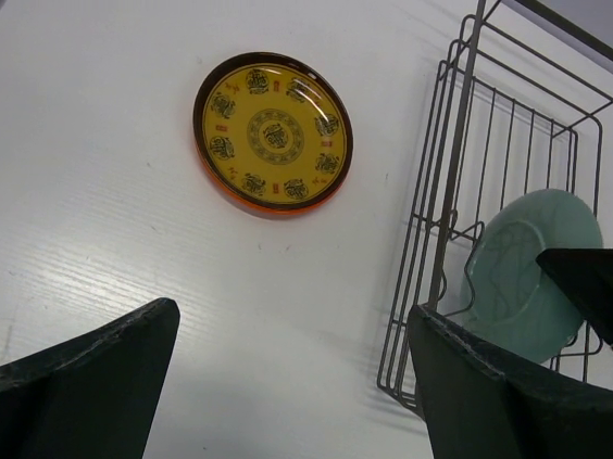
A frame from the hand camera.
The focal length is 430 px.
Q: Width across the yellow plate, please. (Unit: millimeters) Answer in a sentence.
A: I'd estimate 149 mm.
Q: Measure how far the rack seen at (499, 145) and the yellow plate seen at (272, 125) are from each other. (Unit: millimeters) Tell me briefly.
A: Approximately 281 mm.
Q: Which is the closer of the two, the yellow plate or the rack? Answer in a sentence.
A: The nearer one is the yellow plate.
